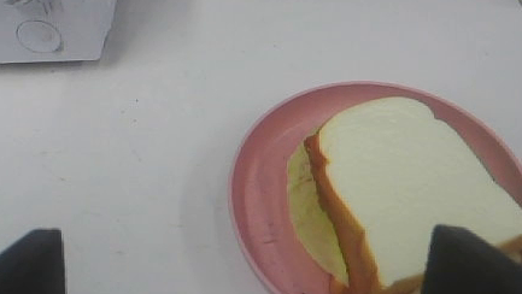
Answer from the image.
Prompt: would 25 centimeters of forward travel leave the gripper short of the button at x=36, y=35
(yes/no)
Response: Yes.

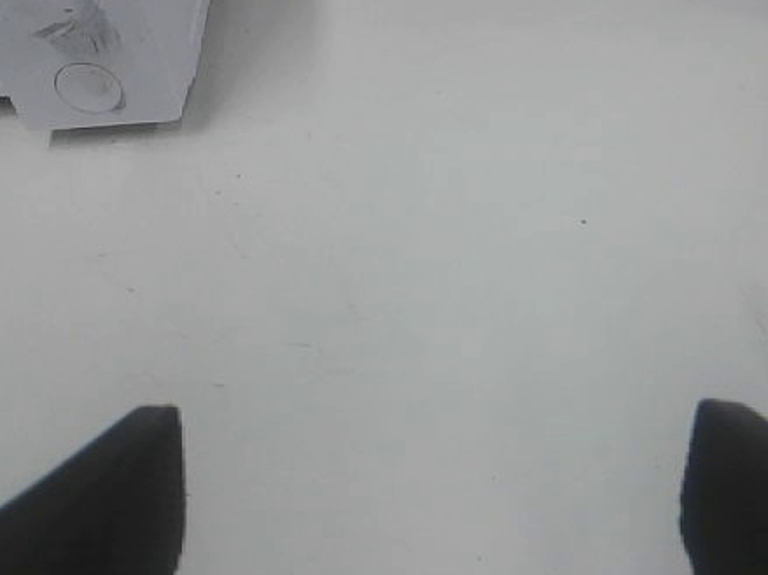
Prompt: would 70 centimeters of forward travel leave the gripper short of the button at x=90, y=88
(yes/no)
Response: No.

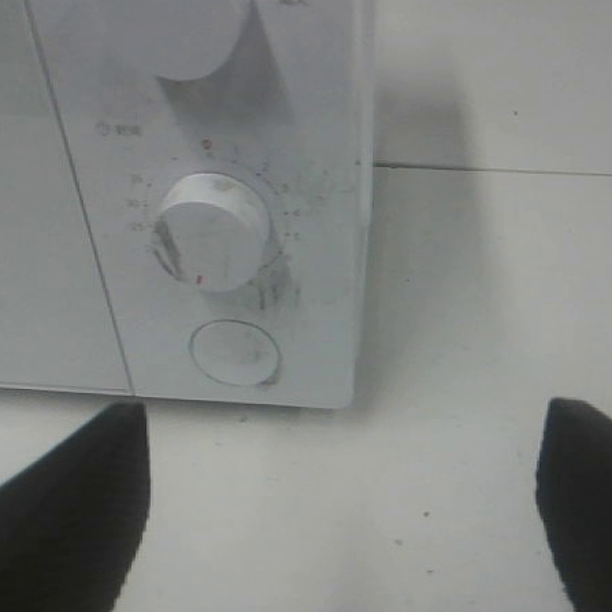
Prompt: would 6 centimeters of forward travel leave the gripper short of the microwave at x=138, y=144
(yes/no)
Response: Yes.

